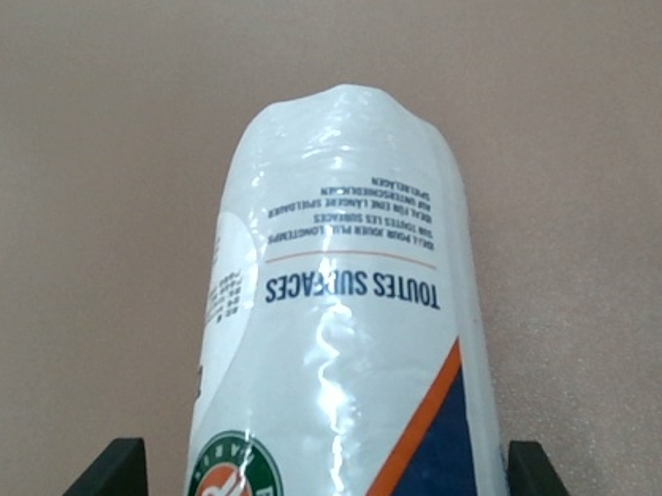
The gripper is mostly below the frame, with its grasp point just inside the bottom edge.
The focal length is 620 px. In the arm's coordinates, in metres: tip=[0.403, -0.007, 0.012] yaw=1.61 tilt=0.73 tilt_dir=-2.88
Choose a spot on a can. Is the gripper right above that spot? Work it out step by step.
Can: pixel (346, 479)
Going straight down, the gripper lands at: (327, 476)
Error right in the picture ≈ 0.016 m
Error up in the picture ≈ -0.014 m
Picture right, in the arm's axes = (cos(yaw), sin(yaw)) = (cos(1.61), sin(1.61)) = (-0.039, 0.999)
Picture up, in the arm's axes = (-sin(yaw), cos(yaw)) = (-0.999, -0.039)
Move = error right × picture right + error up × picture up = 0.016 × (-0.039, 0.999) + (-0.014) × (-0.999, -0.039) = (0.013, 0.017) m
New position = tip + move = (0.403, -0.007) + (0.013, 0.017) = (0.416, 0.010) m
Length of the move = √(0.013² + 0.017²) = 0.021 m
Lined up (within 0.02 m)? 0.021 ≥ 0.02, so no
